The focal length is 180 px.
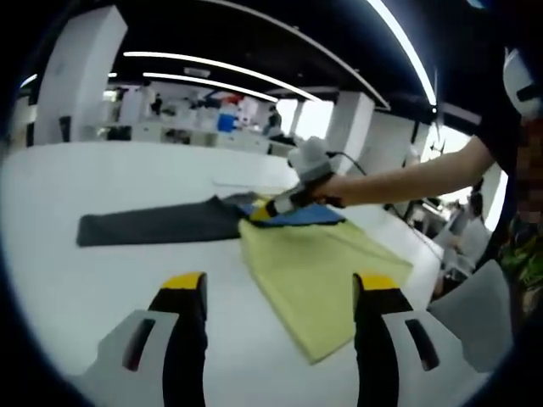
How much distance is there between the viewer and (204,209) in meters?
0.366

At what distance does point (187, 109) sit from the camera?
74.48 inches

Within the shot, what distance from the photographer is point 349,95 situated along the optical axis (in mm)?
3906

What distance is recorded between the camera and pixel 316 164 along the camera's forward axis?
0.312 metres

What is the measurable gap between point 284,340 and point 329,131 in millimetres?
4977

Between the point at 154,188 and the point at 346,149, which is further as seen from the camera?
the point at 346,149

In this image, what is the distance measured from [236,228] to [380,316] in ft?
0.993

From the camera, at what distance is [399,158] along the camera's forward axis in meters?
3.875

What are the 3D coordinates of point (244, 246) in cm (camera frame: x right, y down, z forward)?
(-5.8, 8.0, 29.7)

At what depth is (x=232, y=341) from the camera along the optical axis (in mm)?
140

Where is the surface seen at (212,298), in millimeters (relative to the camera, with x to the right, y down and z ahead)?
(-80, 121, 184)

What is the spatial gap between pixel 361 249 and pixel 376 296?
0.345 m

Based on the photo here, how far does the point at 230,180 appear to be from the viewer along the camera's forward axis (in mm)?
580

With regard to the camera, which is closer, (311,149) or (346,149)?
(311,149)

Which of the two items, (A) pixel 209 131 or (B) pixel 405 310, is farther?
(A) pixel 209 131

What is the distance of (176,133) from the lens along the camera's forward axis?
13.573ft

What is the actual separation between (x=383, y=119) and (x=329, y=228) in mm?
5308

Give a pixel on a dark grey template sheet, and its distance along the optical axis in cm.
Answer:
(153, 227), 25.7 cm

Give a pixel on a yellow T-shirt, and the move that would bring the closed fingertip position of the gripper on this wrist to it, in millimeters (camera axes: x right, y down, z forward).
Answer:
(318, 267), offset (72, 68, 168)

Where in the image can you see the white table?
(93, 288)
